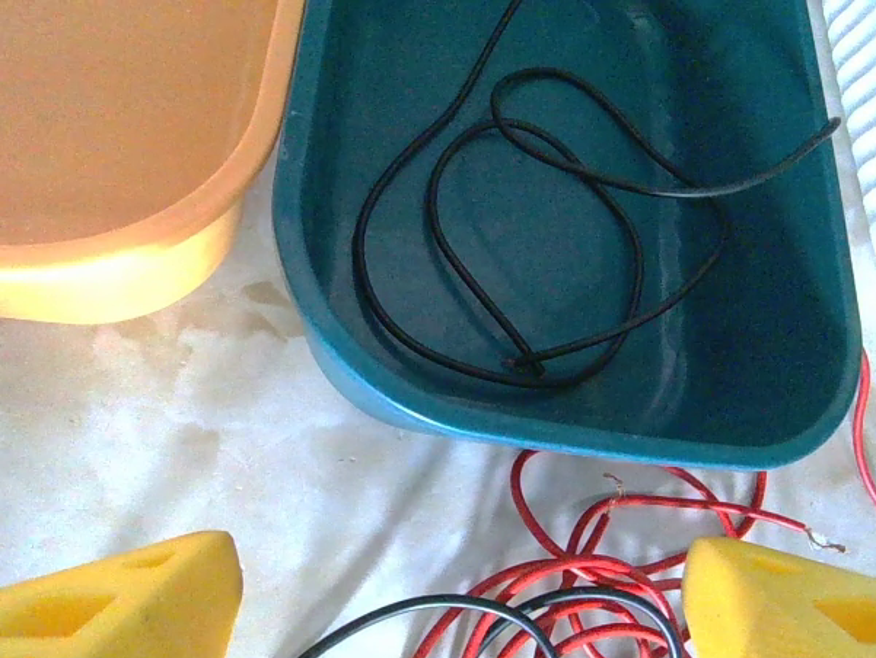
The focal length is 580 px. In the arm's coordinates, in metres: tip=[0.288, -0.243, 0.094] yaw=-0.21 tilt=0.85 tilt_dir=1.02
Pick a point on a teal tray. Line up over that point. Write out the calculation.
Teal tray: pixel (481, 416)
Where the gripper would land: (360, 559)
Gap right in the picture ≈ 0.009 m
Gap up in the picture ≈ 0.029 m
Picture right, in the arm's axes = (cos(yaw), sin(yaw)) = (cos(-0.21), sin(-0.21)) = (0.978, -0.208)
Picture up, in the arm's axes = (-sin(yaw), cos(yaw)) = (0.208, 0.978)
Move = gap right × picture right + gap up × picture up = 0.009 × (0.978, -0.208) + 0.029 × (0.208, 0.978) = (0.015, 0.026) m
New position = tip + move = (0.288, -0.243) + (0.015, 0.026) = (0.303, -0.217) m
Length of the move = √(0.015² + 0.026²) = 0.030 m
Lined up before the move (within 0.02 m)? 0.030 ≥ 0.02, so no
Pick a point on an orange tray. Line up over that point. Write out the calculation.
Orange tray: pixel (117, 277)
Where the gripper would land: (360, 559)
Gap right in the picture ≈ -0.066 m
Gap up in the picture ≈ 0.055 m
Picture right, in the arm's axes = (cos(yaw), sin(yaw)) = (cos(-0.21), sin(-0.21)) = (0.978, -0.208)
Picture up, in the arm's axes = (-sin(yaw), cos(yaw)) = (0.208, 0.978)
Move = gap right × picture right + gap up × picture up = -0.066 × (0.978, -0.208) + 0.055 × (0.208, 0.978) = (-0.053, 0.068) m
New position = tip + move = (0.288, -0.243) + (-0.053, 0.068) = (0.235, -0.175) m
Length of the move = √((-0.053)² + 0.068²) = 0.086 m
Lined up before the move (within 0.02 m)? 0.086 ≥ 0.02, so no
